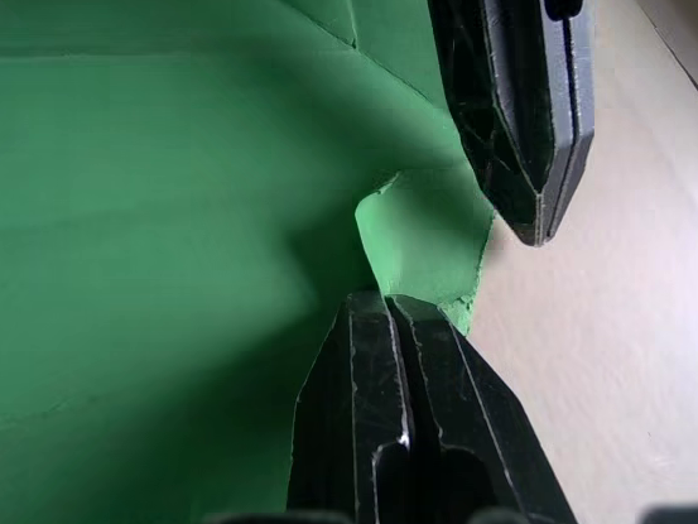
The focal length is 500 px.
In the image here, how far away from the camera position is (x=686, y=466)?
11.8 centimetres

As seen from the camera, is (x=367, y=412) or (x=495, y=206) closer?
(x=367, y=412)

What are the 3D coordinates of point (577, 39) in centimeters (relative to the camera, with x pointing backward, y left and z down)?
(-9.7, -4.6, -4.5)

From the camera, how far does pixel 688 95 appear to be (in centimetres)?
19.5

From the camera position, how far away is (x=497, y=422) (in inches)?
2.53

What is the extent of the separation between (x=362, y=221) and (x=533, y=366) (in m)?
0.05

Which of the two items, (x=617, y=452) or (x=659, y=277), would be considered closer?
(x=617, y=452)

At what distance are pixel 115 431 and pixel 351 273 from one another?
5.4 centimetres

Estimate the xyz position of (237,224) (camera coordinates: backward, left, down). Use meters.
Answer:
(-0.104, 0.023, -0.008)

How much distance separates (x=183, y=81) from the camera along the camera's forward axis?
0.11 meters

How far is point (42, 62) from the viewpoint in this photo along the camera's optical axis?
0.10 m

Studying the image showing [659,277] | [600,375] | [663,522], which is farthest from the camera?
[659,277]

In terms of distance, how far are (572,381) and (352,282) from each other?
0.06 m

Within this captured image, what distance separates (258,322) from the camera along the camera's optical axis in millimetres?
98

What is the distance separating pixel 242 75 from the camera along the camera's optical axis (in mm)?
120

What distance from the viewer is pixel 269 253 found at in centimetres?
10.4

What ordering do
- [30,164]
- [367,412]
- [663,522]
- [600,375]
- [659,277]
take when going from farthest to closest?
[659,277]
[600,375]
[30,164]
[367,412]
[663,522]

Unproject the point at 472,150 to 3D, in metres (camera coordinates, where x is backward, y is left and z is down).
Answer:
(-0.116, -0.029, -0.026)

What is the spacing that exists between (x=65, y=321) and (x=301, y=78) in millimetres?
79

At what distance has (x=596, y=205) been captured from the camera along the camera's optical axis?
0.14 meters

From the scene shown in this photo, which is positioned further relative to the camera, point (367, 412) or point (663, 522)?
point (367, 412)

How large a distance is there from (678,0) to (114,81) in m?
0.25

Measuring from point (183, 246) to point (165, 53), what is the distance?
5.0cm
